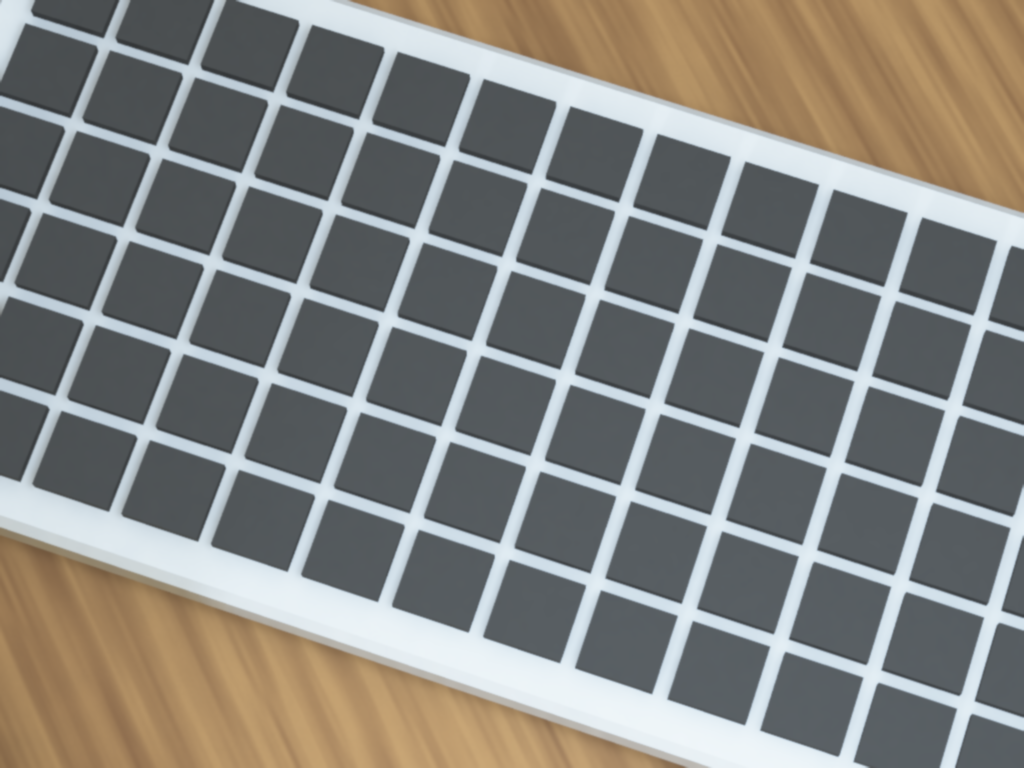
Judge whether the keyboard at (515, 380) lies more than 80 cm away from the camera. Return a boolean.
false
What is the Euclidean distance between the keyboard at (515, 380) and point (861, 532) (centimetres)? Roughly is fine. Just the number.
8
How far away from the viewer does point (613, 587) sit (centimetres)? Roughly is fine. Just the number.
53
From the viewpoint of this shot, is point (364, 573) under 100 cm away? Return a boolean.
true
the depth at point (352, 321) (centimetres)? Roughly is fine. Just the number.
54
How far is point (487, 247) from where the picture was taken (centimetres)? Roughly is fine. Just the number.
54
